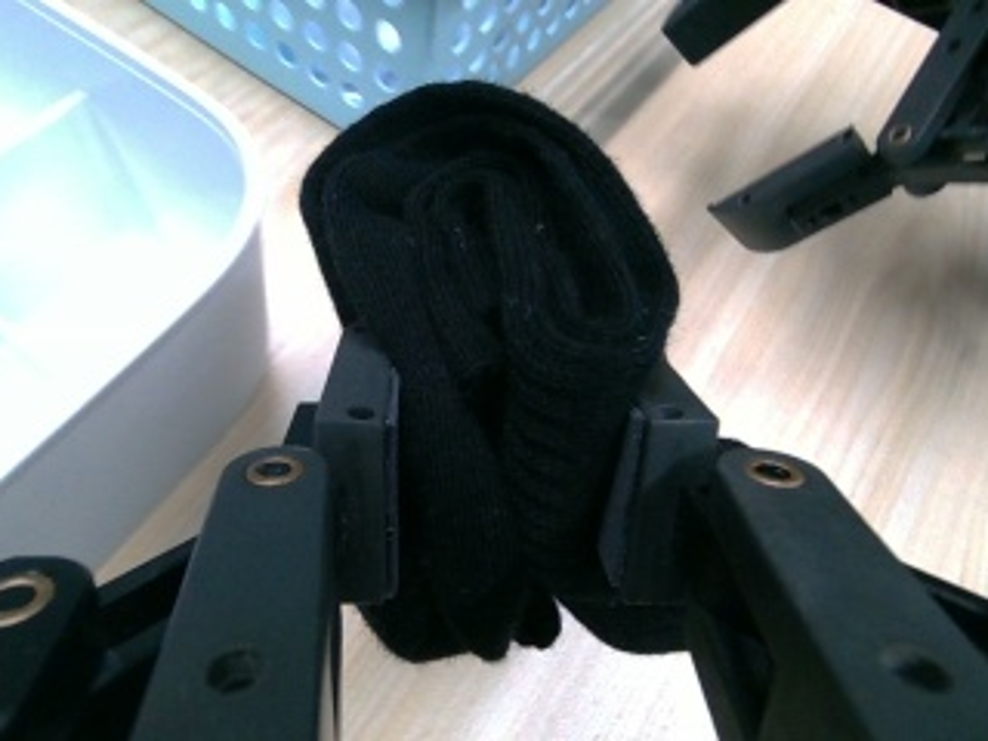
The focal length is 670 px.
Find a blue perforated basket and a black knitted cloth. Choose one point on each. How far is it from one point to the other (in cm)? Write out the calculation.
Blue perforated basket: pixel (344, 54), depth ≈ 22.0 cm
Black knitted cloth: pixel (492, 260), depth ≈ 8.7 cm
Difference across the image ≈ 9.8 cm
Depth difference = 22.0 - 8.7 = 13.3 cm
Straight-line distance = √(difference across the image² + depth difference²) = √(9.8² + 13.3²) = 16.5 cm
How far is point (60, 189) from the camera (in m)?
0.183
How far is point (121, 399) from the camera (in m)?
0.125
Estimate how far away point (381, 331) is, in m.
0.091
